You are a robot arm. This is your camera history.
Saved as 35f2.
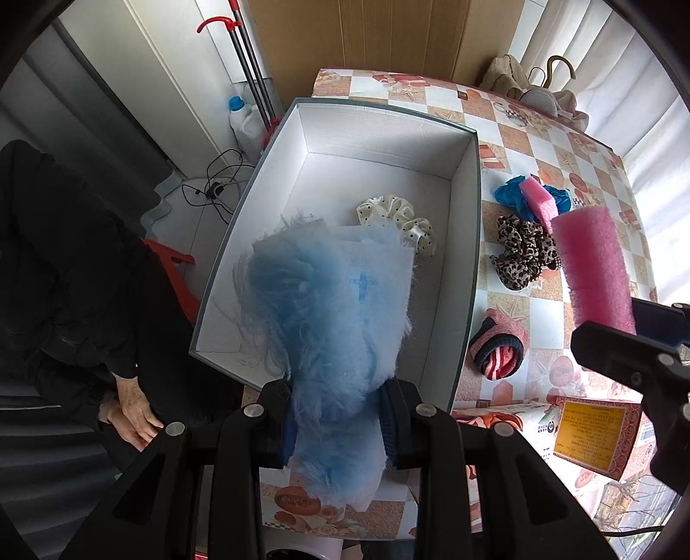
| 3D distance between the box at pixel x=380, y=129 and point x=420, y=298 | 198 mm. |
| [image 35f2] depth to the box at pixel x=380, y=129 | 260 mm. |
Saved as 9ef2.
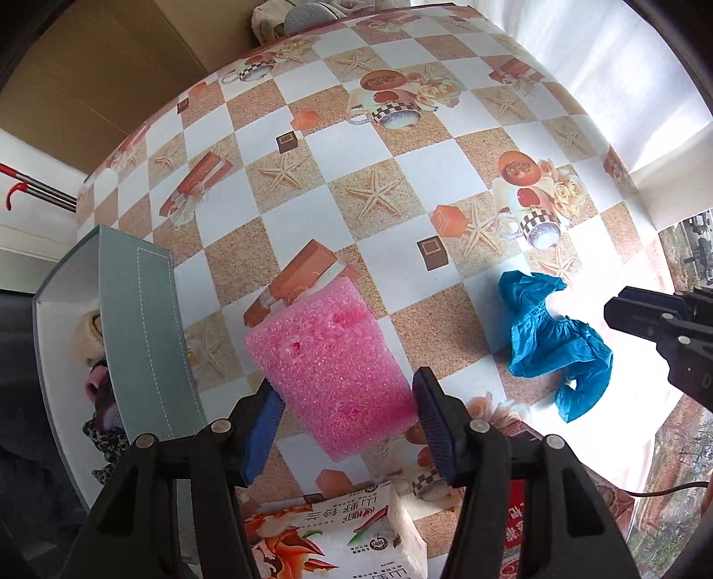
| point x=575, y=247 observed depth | 194 mm. |
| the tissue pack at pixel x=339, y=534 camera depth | 142 mm. |
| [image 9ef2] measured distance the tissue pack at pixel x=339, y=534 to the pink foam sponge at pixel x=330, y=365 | 147 mm. |
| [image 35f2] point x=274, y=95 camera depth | 793 mm. |
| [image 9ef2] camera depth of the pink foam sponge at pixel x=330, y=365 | 97 mm. |
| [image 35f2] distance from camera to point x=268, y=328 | 79 mm. |
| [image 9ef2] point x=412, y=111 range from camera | 222 mm. |
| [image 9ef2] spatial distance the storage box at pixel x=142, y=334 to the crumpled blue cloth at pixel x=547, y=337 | 328 mm. |
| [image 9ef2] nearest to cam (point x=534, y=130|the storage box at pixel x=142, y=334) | The storage box at pixel x=142, y=334. |
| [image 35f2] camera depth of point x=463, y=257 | 215 mm. |
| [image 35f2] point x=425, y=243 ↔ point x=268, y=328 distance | 197 mm. |
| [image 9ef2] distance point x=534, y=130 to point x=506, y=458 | 321 mm. |
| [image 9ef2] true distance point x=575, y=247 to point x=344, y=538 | 315 mm. |
